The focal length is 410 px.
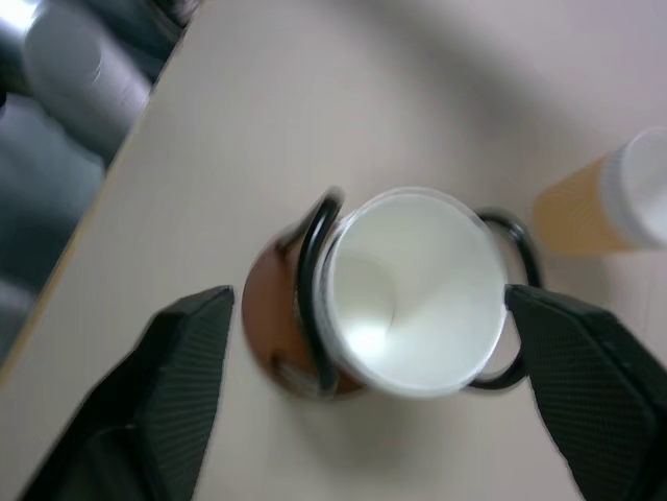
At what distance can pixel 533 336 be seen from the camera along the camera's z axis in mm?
91

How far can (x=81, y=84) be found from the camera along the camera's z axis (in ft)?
1.221

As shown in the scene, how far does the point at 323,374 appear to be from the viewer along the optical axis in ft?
0.470

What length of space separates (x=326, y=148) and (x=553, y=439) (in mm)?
223

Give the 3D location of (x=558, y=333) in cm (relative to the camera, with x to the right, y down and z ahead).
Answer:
(4.5, 1.6, 8.0)

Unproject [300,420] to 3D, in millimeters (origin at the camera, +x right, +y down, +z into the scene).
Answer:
(-15, 97, 236)

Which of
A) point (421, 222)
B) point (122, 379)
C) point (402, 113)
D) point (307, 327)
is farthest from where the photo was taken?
point (402, 113)

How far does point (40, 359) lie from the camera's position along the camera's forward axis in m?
0.213

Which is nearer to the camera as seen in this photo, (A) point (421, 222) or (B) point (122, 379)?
(B) point (122, 379)

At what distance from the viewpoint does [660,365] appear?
0.065 meters

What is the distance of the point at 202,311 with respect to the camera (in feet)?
0.269

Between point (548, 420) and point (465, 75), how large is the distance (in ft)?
0.975

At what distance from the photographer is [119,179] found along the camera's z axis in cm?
23.7

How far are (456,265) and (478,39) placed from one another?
0.242 metres

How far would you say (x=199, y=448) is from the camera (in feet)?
0.249

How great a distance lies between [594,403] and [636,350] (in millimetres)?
11

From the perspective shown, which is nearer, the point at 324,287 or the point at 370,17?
the point at 324,287

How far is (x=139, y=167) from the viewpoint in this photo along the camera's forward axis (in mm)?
241

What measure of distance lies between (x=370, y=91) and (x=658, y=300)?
0.951ft

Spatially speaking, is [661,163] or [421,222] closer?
[421,222]

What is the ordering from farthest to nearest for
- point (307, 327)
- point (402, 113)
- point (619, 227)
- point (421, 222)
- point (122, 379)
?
point (402, 113), point (619, 227), point (421, 222), point (307, 327), point (122, 379)

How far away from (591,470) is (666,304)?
355 millimetres

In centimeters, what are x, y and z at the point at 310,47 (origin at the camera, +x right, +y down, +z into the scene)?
(-1.2, -14.0, 28.4)
